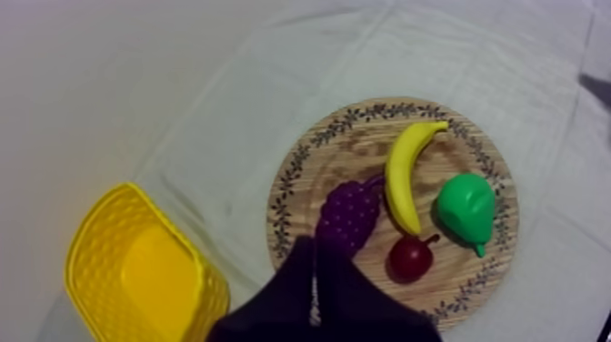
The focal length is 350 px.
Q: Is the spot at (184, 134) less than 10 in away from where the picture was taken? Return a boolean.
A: False
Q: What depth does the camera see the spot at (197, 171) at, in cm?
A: 54.1 cm.
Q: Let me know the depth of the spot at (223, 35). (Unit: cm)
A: 57.9 cm.
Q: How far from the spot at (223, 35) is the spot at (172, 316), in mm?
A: 473 mm.
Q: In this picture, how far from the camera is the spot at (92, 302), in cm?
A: 41.0 cm.
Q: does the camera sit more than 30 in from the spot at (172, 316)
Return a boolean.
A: False
